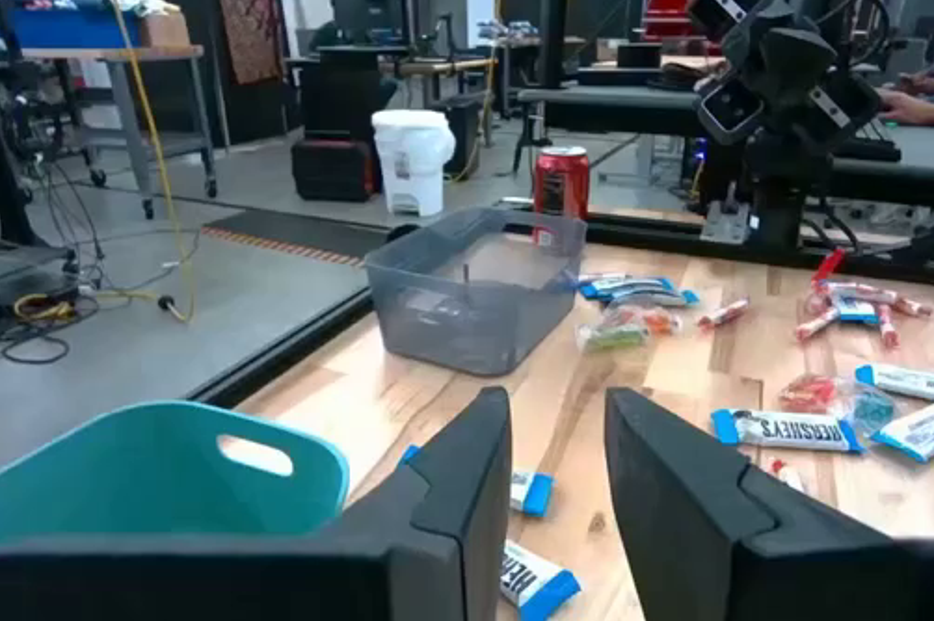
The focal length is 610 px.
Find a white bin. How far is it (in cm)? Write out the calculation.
Position in the image: (413, 136)
Endpoints: (381, 167), (451, 155)
Apparent size = √((451 - 381)² + (167 - 155)²) = 71 px
Actual size ≈ 46.4 cm
Depth = focal length × actual size / apparent size = 610 × 46.4 / 71 = 398.6 cm
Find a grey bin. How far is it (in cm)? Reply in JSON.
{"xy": [438, 292], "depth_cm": 46.0}
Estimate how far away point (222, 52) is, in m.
5.31
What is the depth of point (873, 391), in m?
0.45
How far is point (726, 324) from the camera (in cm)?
56.5
